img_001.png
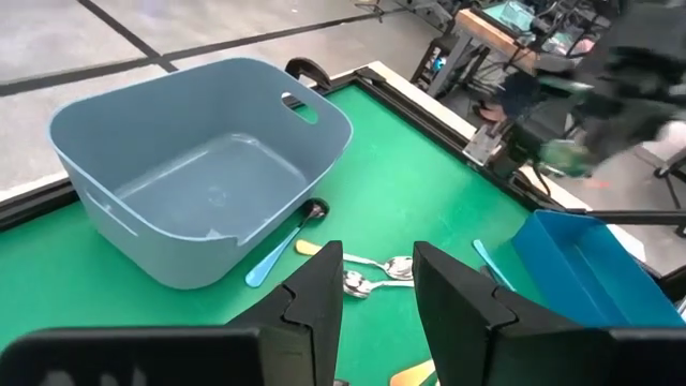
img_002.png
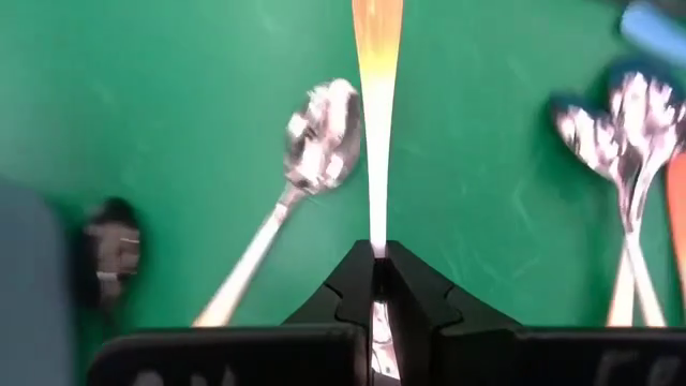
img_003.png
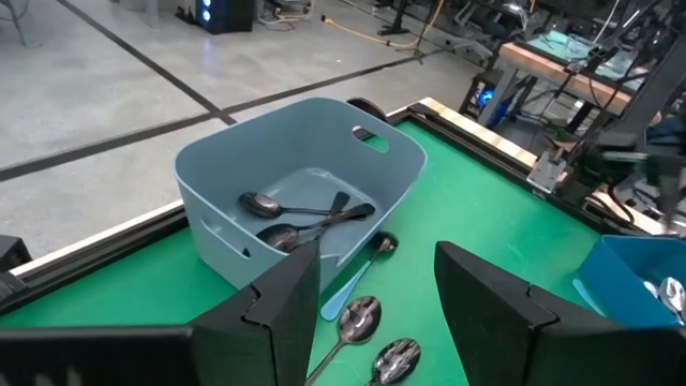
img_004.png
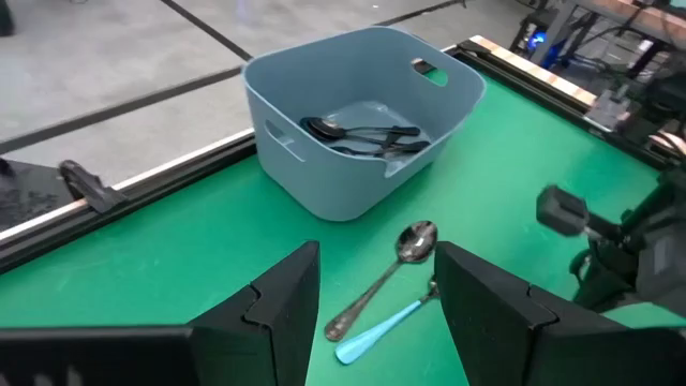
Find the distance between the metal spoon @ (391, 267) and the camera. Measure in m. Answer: 0.363
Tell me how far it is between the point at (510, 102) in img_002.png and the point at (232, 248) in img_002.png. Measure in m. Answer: 0.154
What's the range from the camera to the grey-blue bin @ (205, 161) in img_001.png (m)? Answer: 0.446
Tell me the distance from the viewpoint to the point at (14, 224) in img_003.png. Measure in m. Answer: 1.224
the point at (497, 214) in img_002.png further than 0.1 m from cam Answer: yes
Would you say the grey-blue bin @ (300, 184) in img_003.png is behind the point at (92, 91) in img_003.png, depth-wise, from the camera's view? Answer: no
